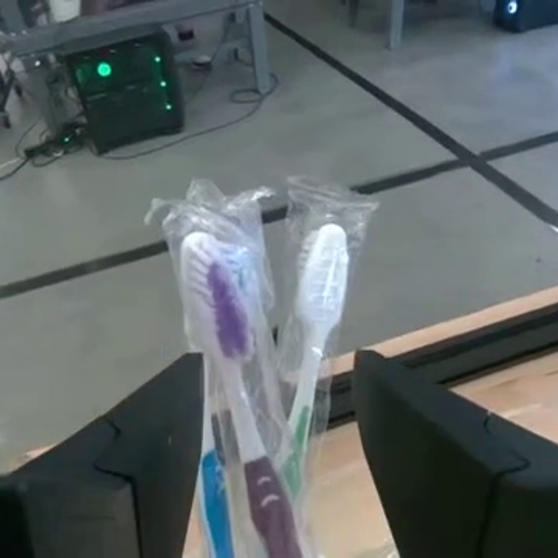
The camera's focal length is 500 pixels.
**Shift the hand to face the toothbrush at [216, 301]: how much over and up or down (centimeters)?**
The gripper is lined up with the toothbrush at [216, 301] once it moves 1.6 cm left and 0.9 cm up.

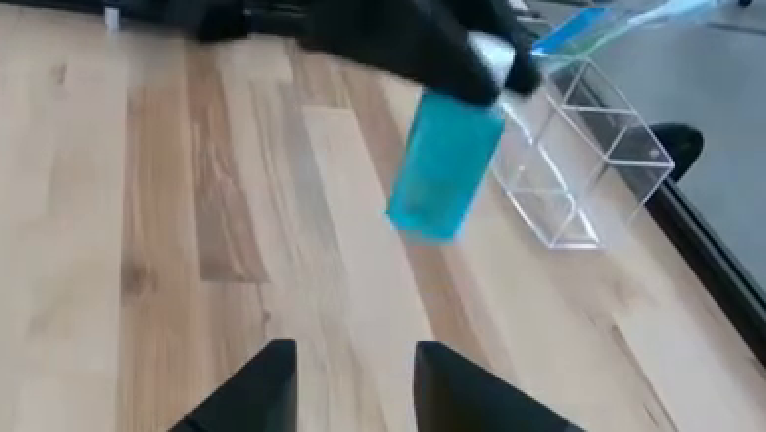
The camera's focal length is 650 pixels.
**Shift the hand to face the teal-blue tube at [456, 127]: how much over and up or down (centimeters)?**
The gripper is lined up with the teal-blue tube at [456, 127] once it moves 5.3 cm right and 1.3 cm up.

